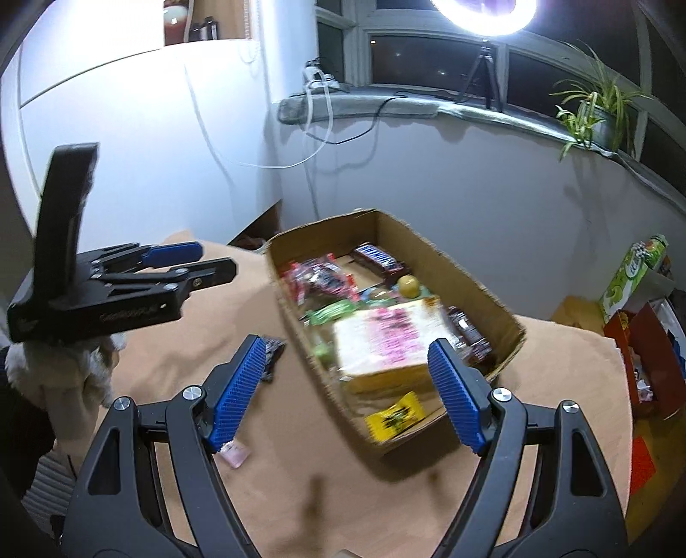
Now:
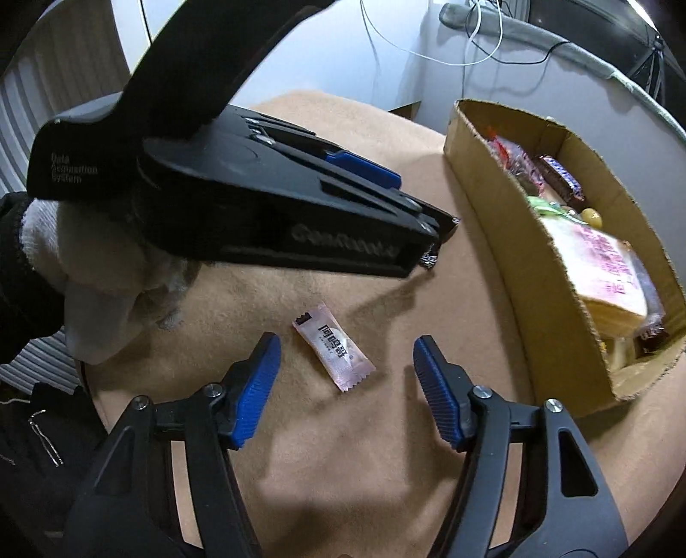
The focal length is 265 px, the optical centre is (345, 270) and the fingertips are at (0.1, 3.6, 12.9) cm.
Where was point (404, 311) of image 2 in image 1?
[255, 413]
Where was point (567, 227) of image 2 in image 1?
[363, 317]
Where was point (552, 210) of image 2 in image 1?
[345, 311]
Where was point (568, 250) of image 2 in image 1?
[355, 342]
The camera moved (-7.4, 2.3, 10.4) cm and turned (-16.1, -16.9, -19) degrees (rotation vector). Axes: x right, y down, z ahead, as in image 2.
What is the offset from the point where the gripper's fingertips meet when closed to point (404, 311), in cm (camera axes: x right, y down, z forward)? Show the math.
Same point in image 1: (255, 413)
Lens distortion: too large to triangulate
Estimated depth ≈ 15.0 cm
Right of the camera = (x - centre x) · depth / focal length = (404 - 345) · 15.0 / 265 = 3.3 cm
Down from the camera = (y - centre y) · depth / focal length = (311 - 270) · 15.0 / 265 = 2.3 cm
From the fingertips = (right, down, depth) - fingertips = (3.3, 2.3, 15.0) - (0.1, 3.6, 12.9) = (3.2, -1.3, 2.1) cm
Between the fingers? no
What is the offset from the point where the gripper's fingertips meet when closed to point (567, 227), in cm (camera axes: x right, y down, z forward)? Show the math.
Same point in image 1: (363, 317)
Lens distortion: too large to triangulate
Estimated depth ≈ 13.5 cm
Right of the camera ≈ 15.7 cm
Down from the camera ≈ -3.1 cm
From the fingertips = (right, down, depth) - fingertips = (15.7, -3.1, 13.5) - (0.1, 3.6, 12.9) = (15.6, -6.7, 0.6) cm
Between the fingers? no
